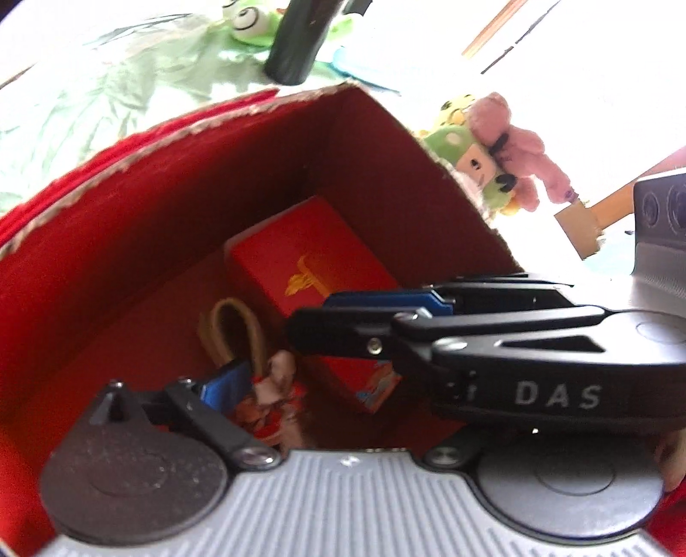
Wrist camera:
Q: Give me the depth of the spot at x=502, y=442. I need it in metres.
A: 0.061 metres
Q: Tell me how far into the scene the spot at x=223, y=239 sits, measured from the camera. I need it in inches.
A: 8.5 inches
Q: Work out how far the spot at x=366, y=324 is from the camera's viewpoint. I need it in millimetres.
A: 114 millimetres
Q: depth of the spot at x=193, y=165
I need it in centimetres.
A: 12.2 centimetres
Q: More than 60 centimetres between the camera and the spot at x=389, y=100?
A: no
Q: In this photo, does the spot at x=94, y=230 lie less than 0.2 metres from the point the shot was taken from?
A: yes
